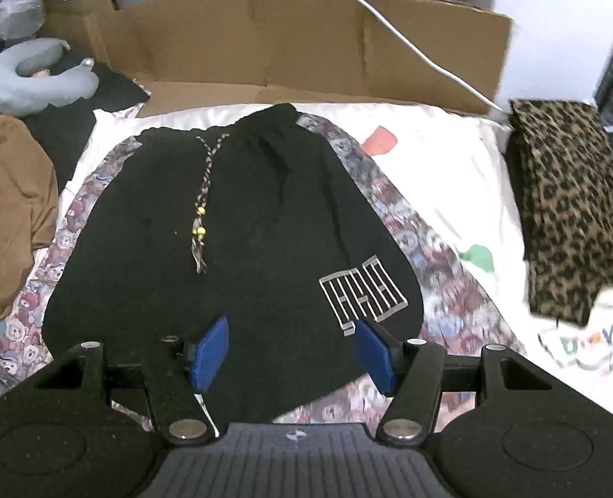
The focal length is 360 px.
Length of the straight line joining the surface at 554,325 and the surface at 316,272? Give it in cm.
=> ~32.1 cm
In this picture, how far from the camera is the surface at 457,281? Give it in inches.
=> It's about 16.4 in away.
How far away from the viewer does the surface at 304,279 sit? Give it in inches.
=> Approximately 17.8 in.
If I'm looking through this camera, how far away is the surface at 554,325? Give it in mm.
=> Close to 378 mm.
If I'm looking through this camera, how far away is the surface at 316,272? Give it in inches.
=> 17.9 in, roughly.
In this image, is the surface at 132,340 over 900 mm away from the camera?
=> no
